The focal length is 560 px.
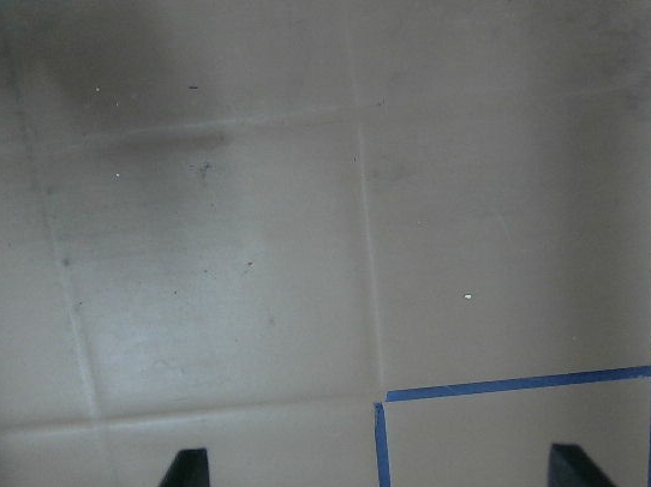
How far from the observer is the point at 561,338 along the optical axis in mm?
454

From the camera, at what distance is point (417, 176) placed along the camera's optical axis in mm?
430

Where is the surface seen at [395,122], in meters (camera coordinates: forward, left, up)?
(0.422, -0.053, 0.091)

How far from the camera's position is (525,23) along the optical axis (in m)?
0.405

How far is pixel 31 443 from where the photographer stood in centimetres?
48.4

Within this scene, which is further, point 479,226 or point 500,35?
point 479,226

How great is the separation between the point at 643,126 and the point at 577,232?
0.091m

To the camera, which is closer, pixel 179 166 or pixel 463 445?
pixel 179 166

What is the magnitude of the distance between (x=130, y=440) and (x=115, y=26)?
0.337m

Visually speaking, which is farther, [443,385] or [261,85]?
[443,385]

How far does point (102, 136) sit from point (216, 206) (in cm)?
10.0

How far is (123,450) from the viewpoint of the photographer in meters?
0.484

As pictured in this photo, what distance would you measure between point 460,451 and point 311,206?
0.249 m

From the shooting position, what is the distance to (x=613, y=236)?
17.14 inches

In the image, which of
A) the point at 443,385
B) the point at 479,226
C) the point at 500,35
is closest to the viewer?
the point at 500,35

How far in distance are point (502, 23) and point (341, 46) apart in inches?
4.61

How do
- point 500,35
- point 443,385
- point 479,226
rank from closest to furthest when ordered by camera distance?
point 500,35, point 479,226, point 443,385

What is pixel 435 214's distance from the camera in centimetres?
43.5

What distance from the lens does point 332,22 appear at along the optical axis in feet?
1.339

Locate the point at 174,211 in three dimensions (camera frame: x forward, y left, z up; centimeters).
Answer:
(44.0, 11.8, 2.5)

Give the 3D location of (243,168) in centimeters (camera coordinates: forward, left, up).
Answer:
(43.2, 6.3, 5.8)

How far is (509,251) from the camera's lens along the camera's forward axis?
44.0cm
